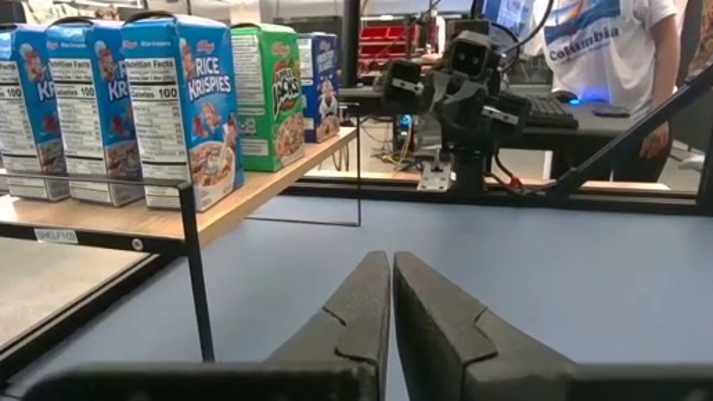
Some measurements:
Depth of the spot at (692, 216) from the viewer?
Answer:
68.5 centimetres
Let me know the depth of the spot at (220, 104).
Answer:
31.8 centimetres
So how far away from us is the spot at (504, 210) in this picture?
Answer:
72.7 centimetres
Which one's nearer, the spot at (706, 280) or the spot at (596, 69)?
Answer:
the spot at (706, 280)
How much distance lies between the spot at (706, 280) and the spot at (673, 36), point to point?
Answer:
119.4 centimetres
How far does the spot at (665, 309) lie from the point of view of this shot?
Answer:
45.0 centimetres
distance camera the spot at (673, 36)
Answer:
136.3 centimetres
